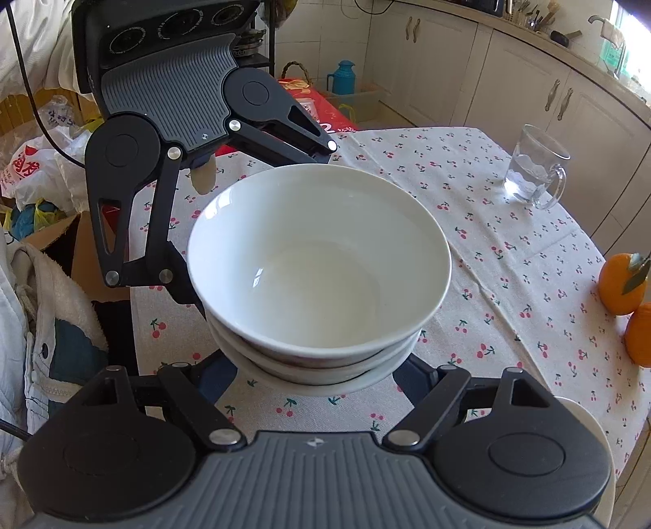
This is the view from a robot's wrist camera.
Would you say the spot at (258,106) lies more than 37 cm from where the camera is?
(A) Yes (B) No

B

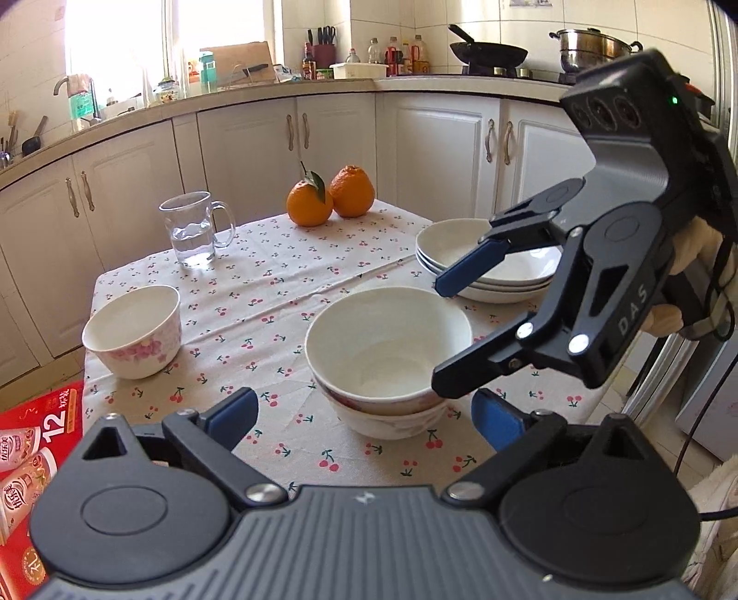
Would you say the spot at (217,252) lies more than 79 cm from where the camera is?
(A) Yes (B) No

B

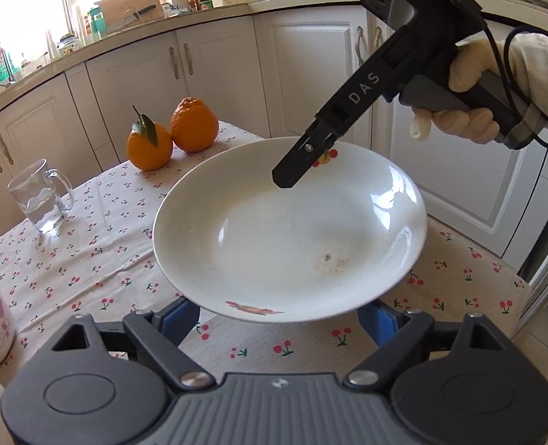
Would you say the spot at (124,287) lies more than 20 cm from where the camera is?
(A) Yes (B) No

A

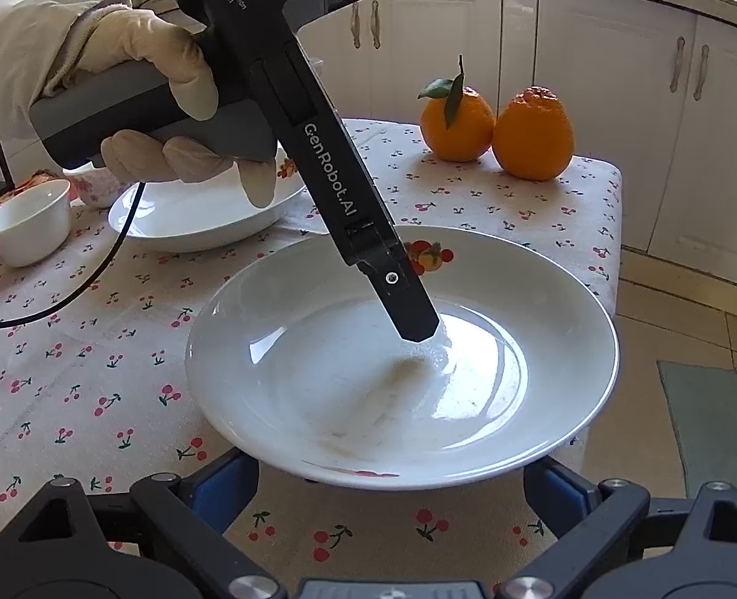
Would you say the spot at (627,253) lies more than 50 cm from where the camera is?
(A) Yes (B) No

A

